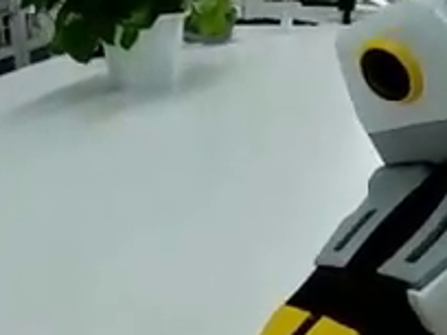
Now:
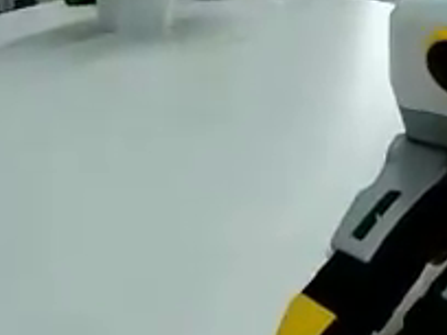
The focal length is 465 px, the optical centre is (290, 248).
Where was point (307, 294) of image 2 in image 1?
moved
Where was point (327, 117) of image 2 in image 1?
[323, 163]
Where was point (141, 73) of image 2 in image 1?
[151, 130]
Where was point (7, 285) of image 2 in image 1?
out of view
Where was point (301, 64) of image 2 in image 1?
[302, 109]
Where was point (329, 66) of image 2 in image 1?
[329, 109]
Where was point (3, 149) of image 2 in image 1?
[28, 214]
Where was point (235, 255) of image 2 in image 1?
[234, 304]
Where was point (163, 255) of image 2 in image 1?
[172, 307]
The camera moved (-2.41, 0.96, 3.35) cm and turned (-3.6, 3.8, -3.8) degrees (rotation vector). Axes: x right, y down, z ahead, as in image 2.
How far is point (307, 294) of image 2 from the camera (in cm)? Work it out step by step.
Match in image 1: it moved, so can't triangulate
Depth ≈ 16.8 cm
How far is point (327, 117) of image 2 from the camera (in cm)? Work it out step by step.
Match in image 1: (323, 163)
Lens distortion: too large to triangulate
Depth ≈ 41.0 cm
